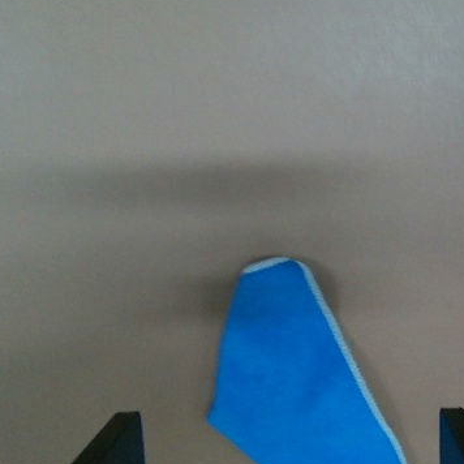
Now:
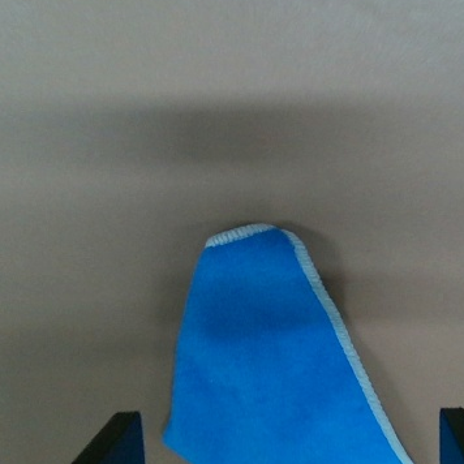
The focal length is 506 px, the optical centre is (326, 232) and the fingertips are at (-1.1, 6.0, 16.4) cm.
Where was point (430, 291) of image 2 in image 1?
[400, 302]
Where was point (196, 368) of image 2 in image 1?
[233, 362]
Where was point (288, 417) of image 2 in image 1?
[300, 396]
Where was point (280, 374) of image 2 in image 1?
[294, 363]
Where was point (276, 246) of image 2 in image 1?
[292, 273]
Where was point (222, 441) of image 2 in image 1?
[251, 417]
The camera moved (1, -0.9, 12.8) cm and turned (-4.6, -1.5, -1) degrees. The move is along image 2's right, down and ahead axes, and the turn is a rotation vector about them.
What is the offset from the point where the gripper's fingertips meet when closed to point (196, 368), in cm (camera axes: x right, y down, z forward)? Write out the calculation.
Same point in image 1: (233, 362)
Lens distortion: small
With the camera's turn undone = (233, 362) rotated by (4.6, 1.5, 1) degrees = (246, 318)
Disparity in x = 246 − 196 = 50 px
Pixels from centre = 246 − 326 = -80 px
Depth = (focal length × move right − pixels from centre × move ahead) ÷ disparity = (506 × 1 − (-80) × 12.8) ÷ 50 = (506 − (-1024)) ÷ 50 = 1530 ÷ 50 = 30.6 cm
Right of the camera = (x − centre x) × depth ÷ focal length = (196 − 326) × 30.6 ÷ 506 = -7.9 cm
Down from the camera = (y − centre y) × depth ÷ focal length = (368 − 232) × 30.6 ÷ 506 = 8.2 cm
Offset = (right, down, depth) − fingertips = (-7.9, 8.2, 30.6) − (-1.1, 6.0, 16.4) = (-6.8, 2.2, 14.2) cm
Between the fingers? no
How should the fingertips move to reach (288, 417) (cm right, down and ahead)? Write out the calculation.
Same point in image 1: (300, 396)
Lens distortion: small
With the camera's turn undone = (300, 396) rotated by (4.6, 1.5, 1) degrees = (311, 352)
Disparity in y = 352 − 417 = -65 px
Pixels from centre = 352 − 232 = 120 px
Depth = (focal length × move down − pixels from centre × move ahead) ÷ disparity = (506 × (-0.9) − 120 × 12.8) ÷ (-65) = (-455.4 − 1536) ÷ (-65) = -1991.4 ÷ (-65) = 30.6 cm
Right of the camera = (x − centre x) × depth ÷ focal length = (288 − 326) × 30.6 ÷ 506 = -2.3 cm
Down from the camera = (y − centre y) × depth ÷ focal length = (417 − 232) × 30.6 ÷ 506 = 11.2 cm
Offset = (right, down, depth) − fingertips = (-2.3, 11.2, 30.6) − (-1.1, 6.0, 16.4) = (-1.2, 5.2, 14.2) cm
Between the fingers? no
